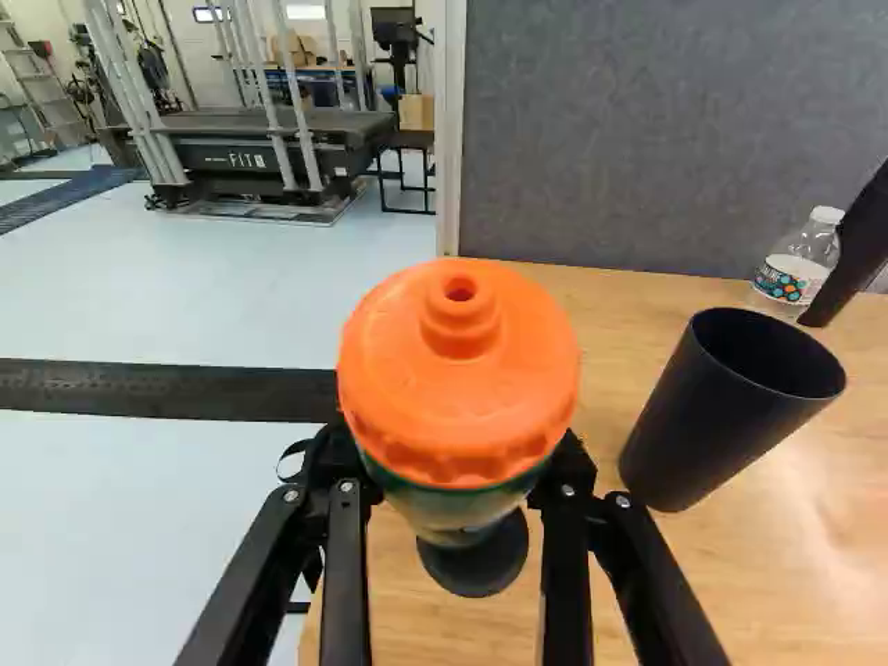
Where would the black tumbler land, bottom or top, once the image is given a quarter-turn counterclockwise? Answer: top
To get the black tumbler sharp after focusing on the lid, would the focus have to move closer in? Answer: yes
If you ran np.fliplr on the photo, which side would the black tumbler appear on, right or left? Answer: left
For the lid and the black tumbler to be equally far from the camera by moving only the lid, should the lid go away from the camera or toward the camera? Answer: toward the camera
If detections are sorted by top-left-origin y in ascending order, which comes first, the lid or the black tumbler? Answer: the lid
